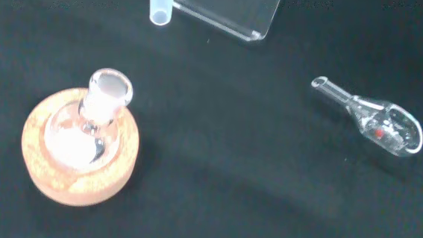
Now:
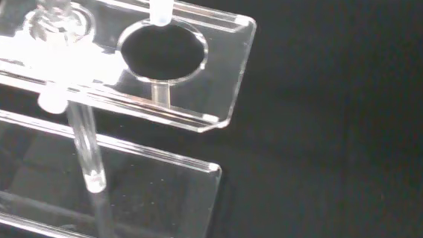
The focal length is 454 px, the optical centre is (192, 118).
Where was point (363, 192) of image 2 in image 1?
[402, 14]
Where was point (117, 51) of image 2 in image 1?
out of view
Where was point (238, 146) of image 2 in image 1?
out of view
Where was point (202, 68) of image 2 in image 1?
out of view
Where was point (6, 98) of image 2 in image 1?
out of view
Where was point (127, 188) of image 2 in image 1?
out of view
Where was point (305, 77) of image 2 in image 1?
out of view
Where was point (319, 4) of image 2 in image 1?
out of view
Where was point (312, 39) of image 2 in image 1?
out of view
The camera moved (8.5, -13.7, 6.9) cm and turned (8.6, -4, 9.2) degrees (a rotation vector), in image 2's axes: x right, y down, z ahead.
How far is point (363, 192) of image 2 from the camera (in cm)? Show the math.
In image 1: (402, 14)
Lens distortion: small
With the camera's turn undone = (402, 14) rotated by (-8.6, 4, -9.2) degrees = (421, 47)
Shift in y = 47 - 192 = -145 px
Pixels from centre = 47 - 118 = -71 px
Depth = (focal length * move down - pixels from centre * move ahead) / shift = (454 * (-13.7) - (-71) * 6.9) / (-145) = (-6219.8 - (-489.9)) / (-145) = -5729.9 / (-145) = 39.5 cm
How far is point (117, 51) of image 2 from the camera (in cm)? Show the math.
In image 1: out of view, so can't triangulate
Estimated depth ≈ 23.2 cm
